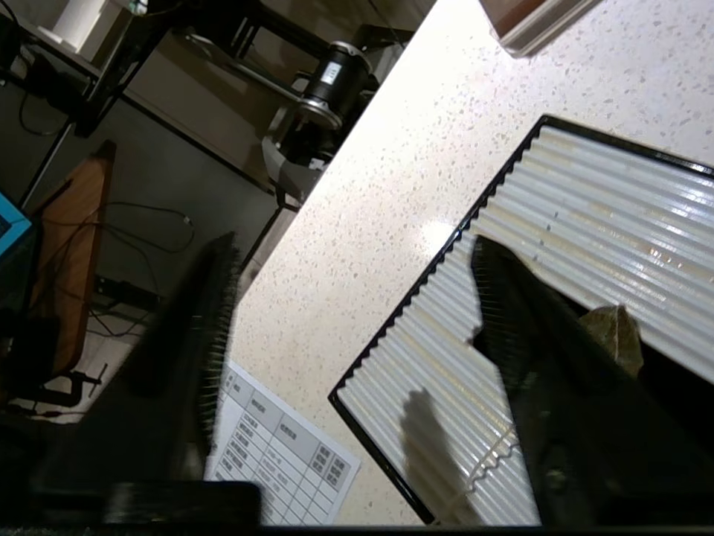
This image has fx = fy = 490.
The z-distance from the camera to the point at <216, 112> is 160cm.
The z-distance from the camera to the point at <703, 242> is 14cm.
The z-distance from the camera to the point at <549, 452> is 9cm.
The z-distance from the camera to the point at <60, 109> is 104cm.
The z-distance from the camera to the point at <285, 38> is 120cm.
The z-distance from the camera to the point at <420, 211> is 39cm.
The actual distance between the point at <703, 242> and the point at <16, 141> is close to 148cm.
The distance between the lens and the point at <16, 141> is 120cm.
